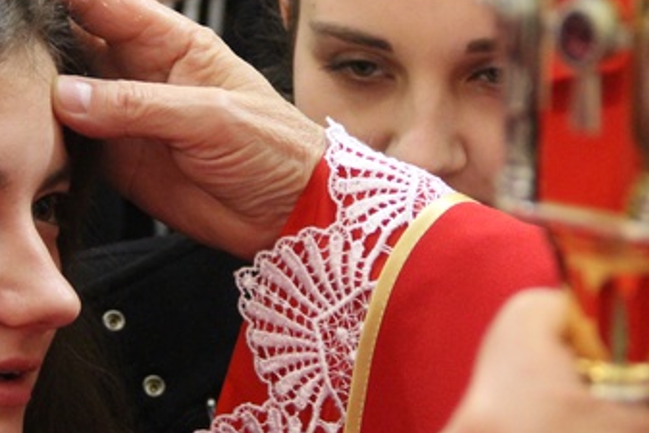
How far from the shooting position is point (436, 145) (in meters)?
2.27

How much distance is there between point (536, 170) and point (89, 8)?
3.61 feet

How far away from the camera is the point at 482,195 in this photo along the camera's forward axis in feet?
7.75

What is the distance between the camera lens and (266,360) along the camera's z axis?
1860mm

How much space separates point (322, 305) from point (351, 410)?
0.37ft

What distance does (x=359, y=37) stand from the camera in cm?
230

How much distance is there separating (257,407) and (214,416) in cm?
7

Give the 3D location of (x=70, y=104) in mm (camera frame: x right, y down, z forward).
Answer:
(-245, -108, 1861)

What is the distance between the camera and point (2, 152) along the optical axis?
179cm

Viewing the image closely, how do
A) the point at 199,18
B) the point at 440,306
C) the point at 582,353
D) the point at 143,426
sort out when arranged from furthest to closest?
the point at 199,18 → the point at 143,426 → the point at 440,306 → the point at 582,353

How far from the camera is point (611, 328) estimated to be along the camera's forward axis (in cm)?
98

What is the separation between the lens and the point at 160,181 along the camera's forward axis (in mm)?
2035

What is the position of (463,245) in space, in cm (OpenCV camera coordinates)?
(13, 3, 182)

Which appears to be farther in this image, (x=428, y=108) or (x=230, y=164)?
(x=428, y=108)

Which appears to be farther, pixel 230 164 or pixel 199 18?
pixel 199 18

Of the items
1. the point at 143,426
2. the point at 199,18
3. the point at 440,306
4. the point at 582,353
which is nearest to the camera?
the point at 582,353

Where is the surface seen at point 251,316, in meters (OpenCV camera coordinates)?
(-0.07, 0.10, 1.88)

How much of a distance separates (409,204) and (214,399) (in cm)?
45

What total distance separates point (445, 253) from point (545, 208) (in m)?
0.87

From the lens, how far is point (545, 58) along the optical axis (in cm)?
94

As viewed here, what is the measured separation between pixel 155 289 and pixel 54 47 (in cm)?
43

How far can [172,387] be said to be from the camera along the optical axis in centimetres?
225

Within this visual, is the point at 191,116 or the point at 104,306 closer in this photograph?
the point at 191,116
